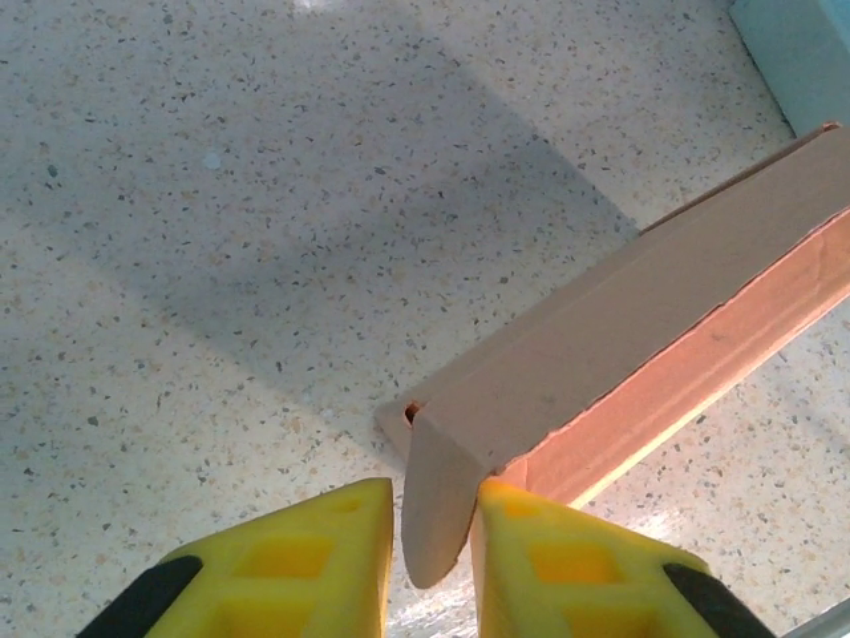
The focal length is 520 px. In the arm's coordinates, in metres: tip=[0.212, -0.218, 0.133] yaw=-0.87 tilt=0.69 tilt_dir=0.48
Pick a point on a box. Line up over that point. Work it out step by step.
Box: at (562, 399)
Going straight down, the gripper lands at: (419, 497)
Error right in the picture ≈ 0.025 m
Error up in the picture ≈ 0.020 m
Picture right, in the arm's axes = (cos(yaw), sin(yaw)) = (cos(-0.87), sin(-0.87)) = (0.645, -0.764)
Picture up, in the arm's axes = (-sin(yaw), cos(yaw)) = (0.764, 0.645)
Move = error right · picture right + error up · picture up = 0.025 · (0.645, -0.764) + 0.020 · (0.764, 0.645) = (0.031, -0.006) m
Goal = tip + move = (0.212, -0.218) + (0.031, -0.006) = (0.243, -0.224) m
Length of the move = √(0.031² + (-0.006)²) = 0.032 m
Lined up before the move (within 0.02 m)? 0.032 ≥ 0.02, so no
